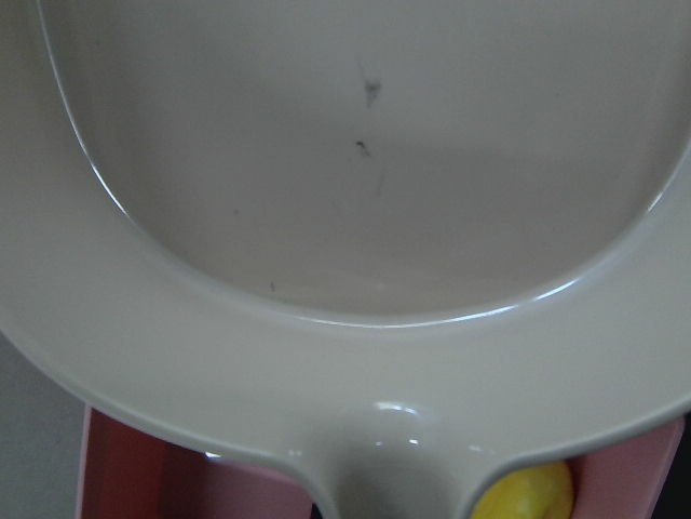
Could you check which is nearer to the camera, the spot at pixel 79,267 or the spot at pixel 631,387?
the spot at pixel 631,387
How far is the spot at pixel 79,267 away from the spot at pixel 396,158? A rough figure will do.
It's about 0.10 metres.
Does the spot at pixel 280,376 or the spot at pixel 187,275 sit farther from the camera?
That would be the spot at pixel 187,275.
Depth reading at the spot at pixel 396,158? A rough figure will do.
About 0.16 metres from the camera.
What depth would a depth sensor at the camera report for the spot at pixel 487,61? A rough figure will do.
Around 0.15 metres.
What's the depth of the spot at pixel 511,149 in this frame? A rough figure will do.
The camera is 0.15 metres from the spot at pixel 511,149.
